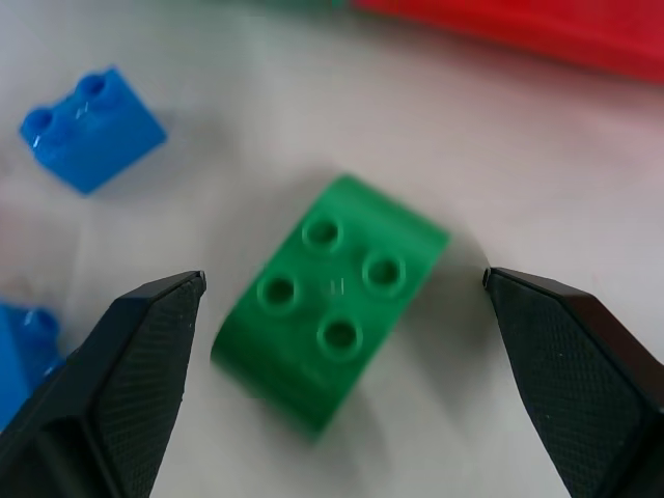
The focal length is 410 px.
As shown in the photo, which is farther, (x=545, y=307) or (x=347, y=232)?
(x=347, y=232)

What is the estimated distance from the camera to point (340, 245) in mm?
97

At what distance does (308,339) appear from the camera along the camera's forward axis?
90 millimetres

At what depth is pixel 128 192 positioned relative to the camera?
0.14m

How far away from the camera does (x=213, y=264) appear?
12.4 centimetres

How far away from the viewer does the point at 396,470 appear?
0.10 m

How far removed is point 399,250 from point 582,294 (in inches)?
1.48

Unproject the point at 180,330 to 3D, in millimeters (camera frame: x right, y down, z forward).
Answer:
(-30, 17, 85)

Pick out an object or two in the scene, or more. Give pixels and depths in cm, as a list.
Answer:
- green brick (333,301): 9.2 cm

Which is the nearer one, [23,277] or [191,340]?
[191,340]

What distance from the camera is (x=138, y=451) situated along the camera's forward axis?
0.07m

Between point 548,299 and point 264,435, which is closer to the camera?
point 548,299

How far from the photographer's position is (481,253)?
0.12 metres

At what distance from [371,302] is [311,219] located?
25 mm

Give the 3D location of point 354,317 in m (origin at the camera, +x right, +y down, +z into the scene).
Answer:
(0.006, 0.015, 0.091)

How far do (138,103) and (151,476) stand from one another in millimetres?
101

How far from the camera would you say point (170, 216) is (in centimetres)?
13.3

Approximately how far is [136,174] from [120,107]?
0.03 meters
